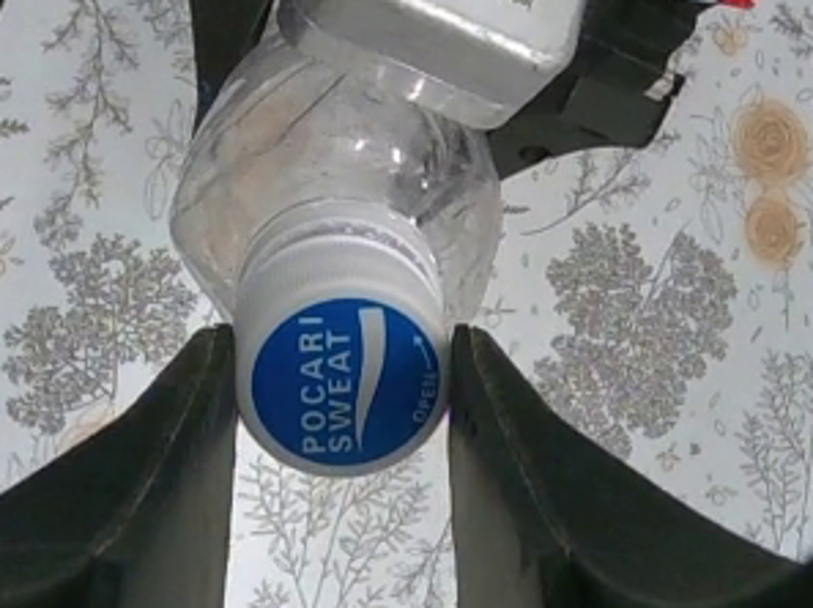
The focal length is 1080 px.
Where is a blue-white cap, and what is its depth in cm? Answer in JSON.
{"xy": [340, 313], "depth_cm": 13.8}
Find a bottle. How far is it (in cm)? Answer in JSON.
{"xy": [335, 206], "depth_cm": 15.8}
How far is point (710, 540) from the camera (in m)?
0.077
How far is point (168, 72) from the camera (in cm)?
43.9
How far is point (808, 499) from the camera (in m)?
0.478
